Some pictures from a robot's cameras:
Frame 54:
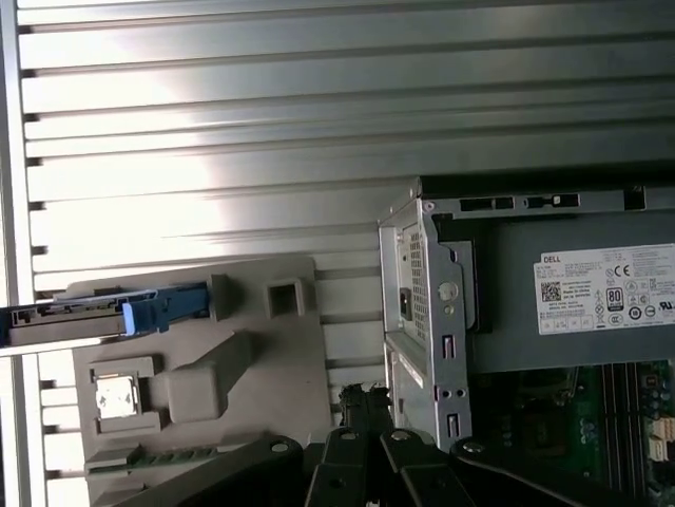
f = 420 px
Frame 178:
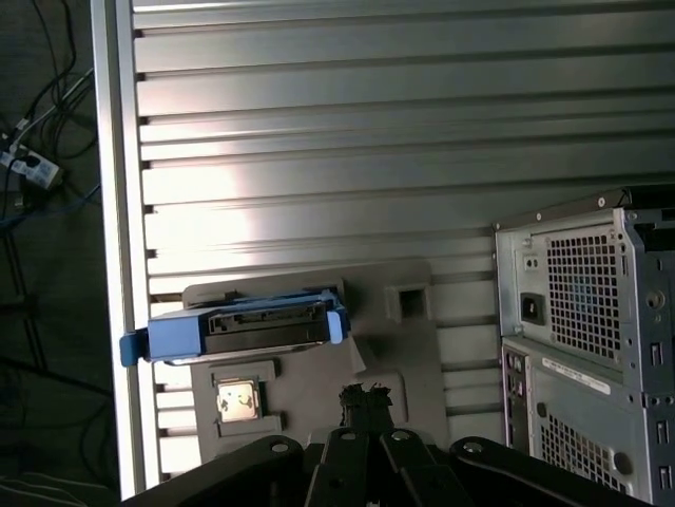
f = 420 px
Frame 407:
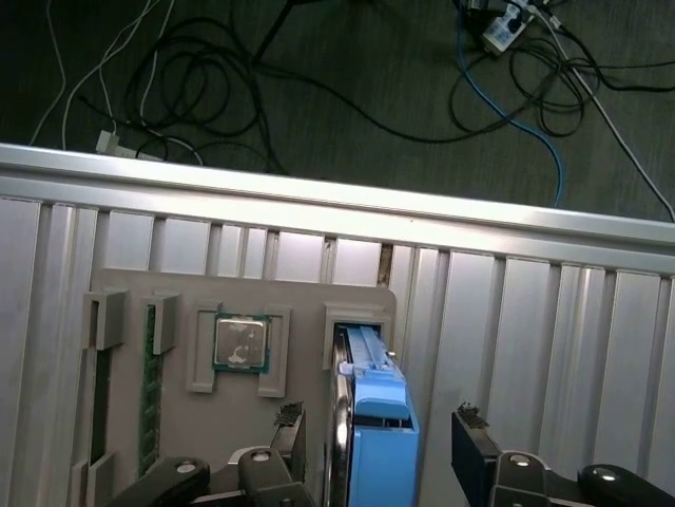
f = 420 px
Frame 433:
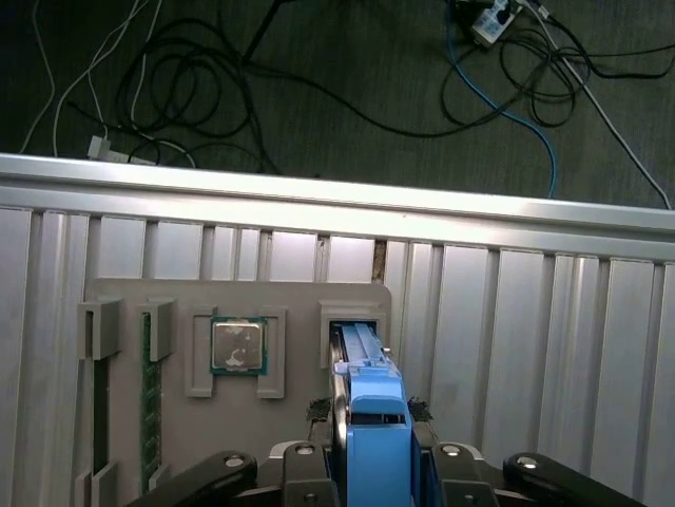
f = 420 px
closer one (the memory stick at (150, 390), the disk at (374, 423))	the disk
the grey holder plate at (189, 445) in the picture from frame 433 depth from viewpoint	28.3 cm
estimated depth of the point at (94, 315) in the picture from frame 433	26.0 cm
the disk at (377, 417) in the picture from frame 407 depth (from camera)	13.3 cm
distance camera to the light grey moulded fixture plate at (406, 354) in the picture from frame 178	36.7 cm
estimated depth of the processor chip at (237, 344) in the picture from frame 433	26.9 cm
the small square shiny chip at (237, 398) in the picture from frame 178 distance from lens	35.0 cm
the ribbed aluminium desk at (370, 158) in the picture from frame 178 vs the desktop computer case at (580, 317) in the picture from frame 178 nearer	the desktop computer case
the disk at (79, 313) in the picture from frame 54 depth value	21.5 cm
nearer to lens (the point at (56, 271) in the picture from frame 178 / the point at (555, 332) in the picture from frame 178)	the point at (555, 332) in the picture from frame 178
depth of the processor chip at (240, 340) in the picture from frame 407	27.0 cm
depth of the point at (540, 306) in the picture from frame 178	32.0 cm
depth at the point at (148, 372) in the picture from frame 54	35.1 cm
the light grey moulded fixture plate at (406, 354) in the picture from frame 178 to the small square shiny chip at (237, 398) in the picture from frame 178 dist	14.9 cm
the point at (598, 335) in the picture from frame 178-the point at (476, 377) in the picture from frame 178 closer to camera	the point at (598, 335) in the picture from frame 178
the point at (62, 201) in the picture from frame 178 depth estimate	117.5 cm
